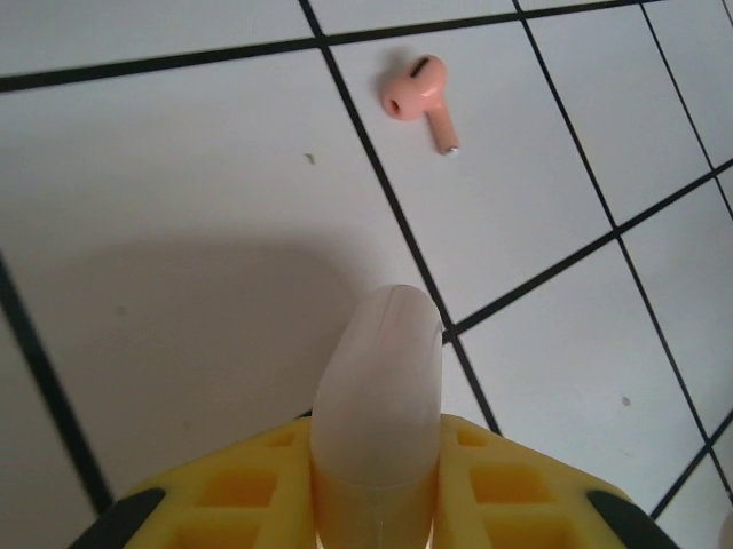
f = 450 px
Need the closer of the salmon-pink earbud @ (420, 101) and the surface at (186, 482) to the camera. the surface at (186, 482)
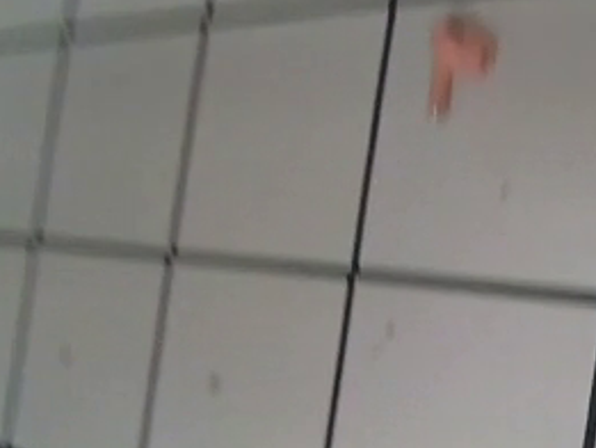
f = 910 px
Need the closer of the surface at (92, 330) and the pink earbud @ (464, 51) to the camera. the pink earbud @ (464, 51)
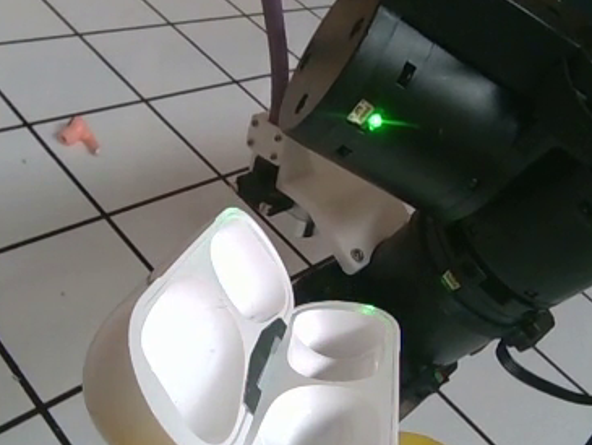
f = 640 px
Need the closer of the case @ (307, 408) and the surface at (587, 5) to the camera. the case @ (307, 408)
